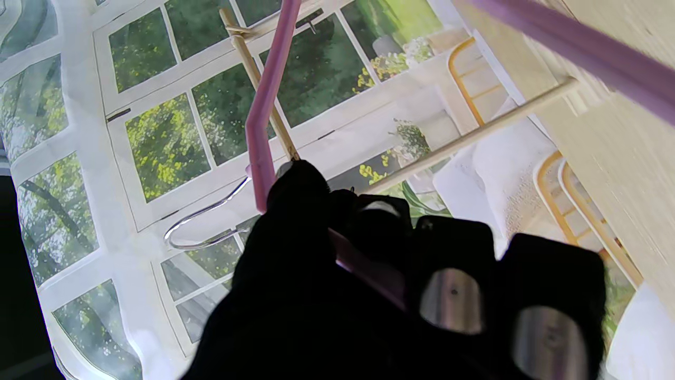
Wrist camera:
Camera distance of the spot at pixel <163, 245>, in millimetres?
609 millimetres
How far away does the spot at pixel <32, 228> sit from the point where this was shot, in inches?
26.2 inches
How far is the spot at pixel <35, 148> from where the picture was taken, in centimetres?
69.9 centimetres
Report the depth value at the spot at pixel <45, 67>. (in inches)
29.3 inches
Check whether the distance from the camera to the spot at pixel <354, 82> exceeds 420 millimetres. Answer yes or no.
Yes
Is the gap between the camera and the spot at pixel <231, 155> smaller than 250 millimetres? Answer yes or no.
No
